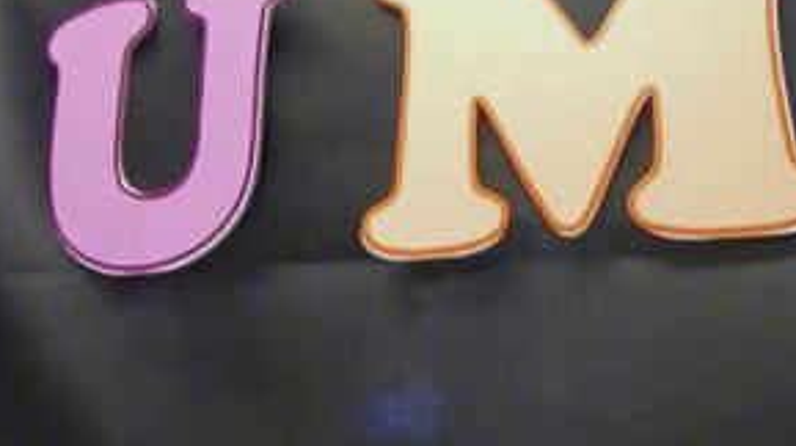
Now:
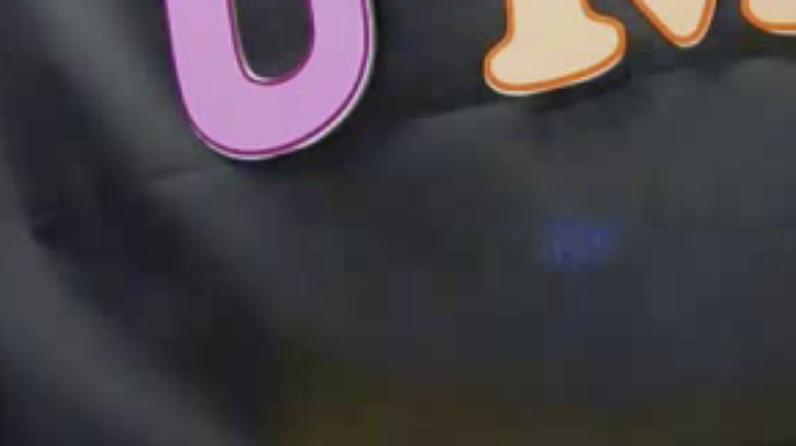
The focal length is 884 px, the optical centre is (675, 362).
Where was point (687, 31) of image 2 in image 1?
[570, 220]
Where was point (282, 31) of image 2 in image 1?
[166, 143]
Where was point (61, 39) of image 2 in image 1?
out of view
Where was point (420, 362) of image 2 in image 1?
out of view
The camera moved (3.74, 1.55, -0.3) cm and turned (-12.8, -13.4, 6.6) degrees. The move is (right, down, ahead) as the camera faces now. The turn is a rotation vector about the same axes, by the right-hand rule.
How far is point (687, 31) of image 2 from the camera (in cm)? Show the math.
Match in image 1: (570, 220)
Lens distortion: too large to triangulate
Depth by eye: about 61.4 cm
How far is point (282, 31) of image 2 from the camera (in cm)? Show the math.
Match in image 1: (166, 143)
Lens distortion: too large to triangulate
Depth by eye: about 68.8 cm
